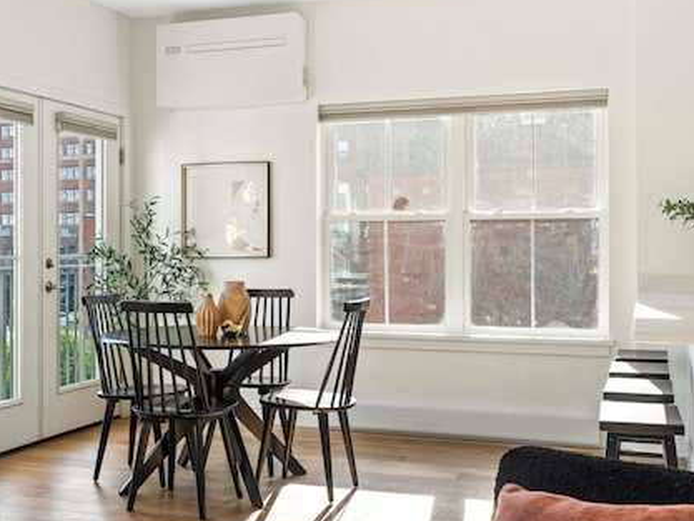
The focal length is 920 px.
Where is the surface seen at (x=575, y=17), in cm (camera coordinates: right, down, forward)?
(132, -141, 540)

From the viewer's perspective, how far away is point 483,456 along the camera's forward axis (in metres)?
5.08

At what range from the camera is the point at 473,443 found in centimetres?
545

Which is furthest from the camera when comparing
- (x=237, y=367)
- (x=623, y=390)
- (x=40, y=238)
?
(x=40, y=238)

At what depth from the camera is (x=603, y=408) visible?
3311 millimetres

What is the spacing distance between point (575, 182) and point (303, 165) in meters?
1.66

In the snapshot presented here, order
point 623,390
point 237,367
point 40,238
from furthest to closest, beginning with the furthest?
point 40,238 > point 237,367 > point 623,390

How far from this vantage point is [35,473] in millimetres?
4558

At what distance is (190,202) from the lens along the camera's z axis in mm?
6084

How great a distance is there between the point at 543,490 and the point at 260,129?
181 inches

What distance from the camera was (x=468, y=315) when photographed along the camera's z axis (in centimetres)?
568

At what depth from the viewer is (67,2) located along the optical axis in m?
5.46

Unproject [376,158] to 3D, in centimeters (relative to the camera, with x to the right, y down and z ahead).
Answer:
(19, -64, 584)

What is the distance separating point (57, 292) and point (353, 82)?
2.23 meters

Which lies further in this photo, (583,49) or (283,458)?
(583,49)

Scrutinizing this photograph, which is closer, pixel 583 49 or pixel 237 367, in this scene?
pixel 237 367

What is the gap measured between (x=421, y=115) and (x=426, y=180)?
0.40m

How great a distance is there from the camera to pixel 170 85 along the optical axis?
235 inches

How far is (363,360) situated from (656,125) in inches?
86.0

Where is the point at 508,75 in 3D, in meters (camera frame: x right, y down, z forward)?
(0.95, -1.10, 5.50)

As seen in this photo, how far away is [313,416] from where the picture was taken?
19.2 feet

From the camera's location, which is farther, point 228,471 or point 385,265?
point 385,265

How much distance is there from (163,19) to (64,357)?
7.72 feet
